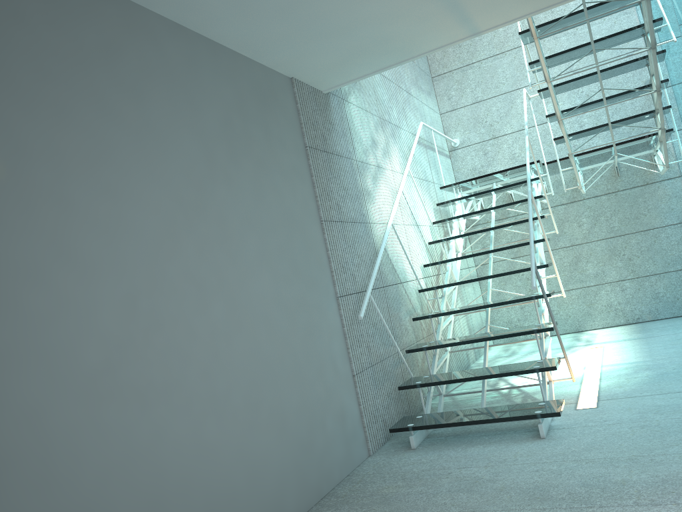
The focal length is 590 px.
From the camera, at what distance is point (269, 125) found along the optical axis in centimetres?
283

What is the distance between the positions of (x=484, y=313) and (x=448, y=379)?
291 centimetres

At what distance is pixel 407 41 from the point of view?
3006 millimetres

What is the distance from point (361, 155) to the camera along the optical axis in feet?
12.5

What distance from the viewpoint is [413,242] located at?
437cm

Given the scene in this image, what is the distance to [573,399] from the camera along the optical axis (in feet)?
10.6

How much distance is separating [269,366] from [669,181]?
4451 mm

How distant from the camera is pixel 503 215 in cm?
588

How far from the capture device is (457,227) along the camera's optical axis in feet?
15.7

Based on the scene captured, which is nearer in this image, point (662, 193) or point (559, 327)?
point (662, 193)

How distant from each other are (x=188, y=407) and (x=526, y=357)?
3.57 m

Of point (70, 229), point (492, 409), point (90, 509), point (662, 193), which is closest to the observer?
point (90, 509)

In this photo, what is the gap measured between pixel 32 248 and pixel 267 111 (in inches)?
59.7

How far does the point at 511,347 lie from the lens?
18.1ft

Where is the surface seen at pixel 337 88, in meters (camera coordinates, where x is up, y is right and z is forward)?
(0.86, -0.02, 3.45)

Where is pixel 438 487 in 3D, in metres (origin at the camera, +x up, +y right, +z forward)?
(-0.99, 0.38, 2.33)

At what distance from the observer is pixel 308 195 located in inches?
119

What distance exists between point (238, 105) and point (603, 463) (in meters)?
2.07

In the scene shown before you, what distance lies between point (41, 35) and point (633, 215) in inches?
202

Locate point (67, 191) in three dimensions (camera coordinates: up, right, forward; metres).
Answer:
(0.13, -0.78, 1.67)

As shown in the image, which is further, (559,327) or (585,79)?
(559,327)

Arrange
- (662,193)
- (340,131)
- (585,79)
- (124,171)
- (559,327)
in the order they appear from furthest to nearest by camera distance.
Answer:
1. (559,327)
2. (662,193)
3. (585,79)
4. (340,131)
5. (124,171)

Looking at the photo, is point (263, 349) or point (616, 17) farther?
point (616, 17)
